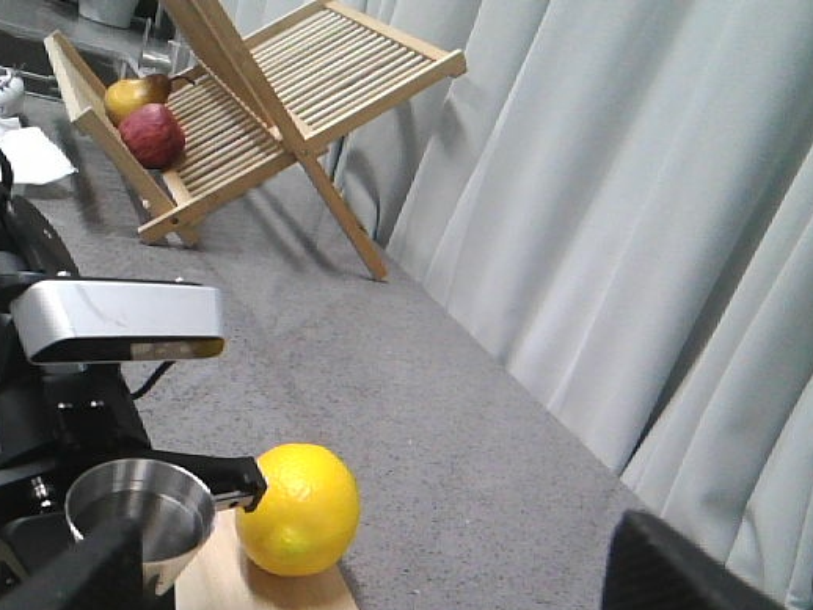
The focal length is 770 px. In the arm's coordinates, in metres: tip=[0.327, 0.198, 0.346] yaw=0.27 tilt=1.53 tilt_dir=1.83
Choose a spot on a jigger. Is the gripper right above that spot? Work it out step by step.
Jigger: at (153, 493)
Going straight down, the gripper lands: below the picture
Error right in the picture: about -0.053 m
Error up in the picture: about 0.134 m
Picture right, in the arm's axes = (cos(yaw), sin(yaw)) = (cos(0.27), sin(0.27)) = (0.964, 0.267)
Picture up, in the arm's axes = (-sin(yaw), cos(yaw)) = (-0.267, 0.964)
Move = error right * picture right + error up * picture up = -0.053 * (0.964, 0.267) + 0.134 * (-0.267, 0.964) = (-0.087, 0.115) m
Goal = tip + move = (0.327, 0.198) + (-0.087, 0.115) = (0.240, 0.313) m
Distance to move = sqrt((-0.087)^2 + 0.115^2) = 0.144 m
Lined up (within 0.02 m)? 0.144 >= 0.02, so no
